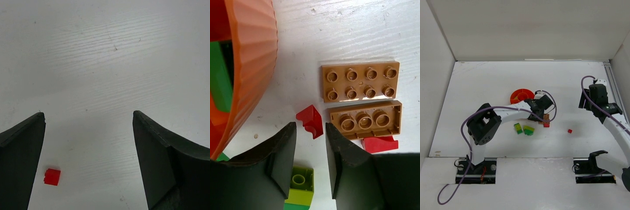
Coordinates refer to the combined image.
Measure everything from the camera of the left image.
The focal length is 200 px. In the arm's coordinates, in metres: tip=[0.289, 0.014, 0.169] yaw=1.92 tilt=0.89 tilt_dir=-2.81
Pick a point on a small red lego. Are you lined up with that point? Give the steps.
Small red lego: at (52, 176)
Where the gripper would land if it went straight down: (90, 104)
Gap right in the picture ≈ -0.057 m
Gap up in the picture ≈ -0.103 m
Picture right, in the arm's axes = (cos(yaw), sin(yaw)) = (cos(1.92), sin(1.92)) = (-0.342, 0.940)
Picture up, in the arm's axes = (-sin(yaw), cos(yaw)) = (-0.940, -0.342)
Move = gap right * picture right + gap up * picture up = -0.057 * (-0.342, 0.940) + (-0.103) * (-0.940, -0.342) = (0.116, -0.018) m
New position = tip + move = (0.289, 0.014) + (0.116, -0.018) = (0.405, -0.004) m
Length of the move = sqrt(0.116^2 + (-0.018)^2) = 0.117 m
Lined up (within 0.02 m)? 0.117 >= 0.02, so no
